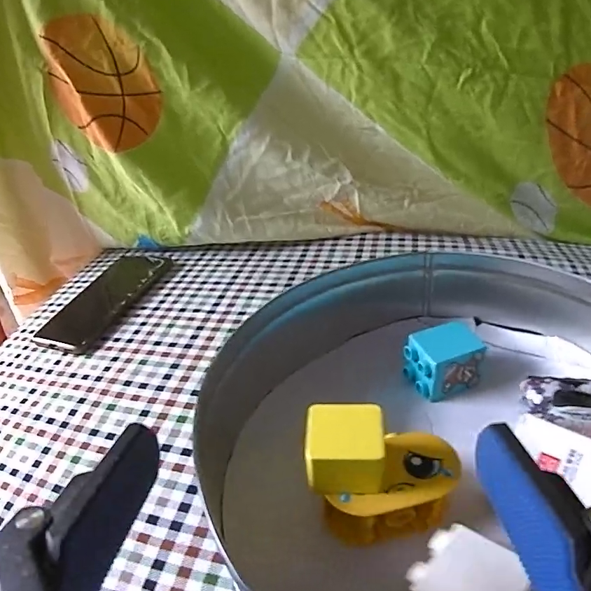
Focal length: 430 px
<question>Would a stick that only spans the distance from the camera to the black phone be long enough to touch the white block seen at (472, 575) from the camera?</question>
<answer>yes</answer>
<question>If someone said the black phone is nearer the camera than the blue brick seen at (444, 358), would they be right or wrong?</question>
<answer>wrong</answer>
<question>Which edge of the image, right or left, should be trimmed inward to remove the white block seen at (472, 575) while keeping the black phone?</question>
<answer>right</answer>
<question>If a cursor that belongs on the blue brick seen at (444, 358) sat on the black phone instead, which way would it be off, right or left?</question>
<answer>left</answer>
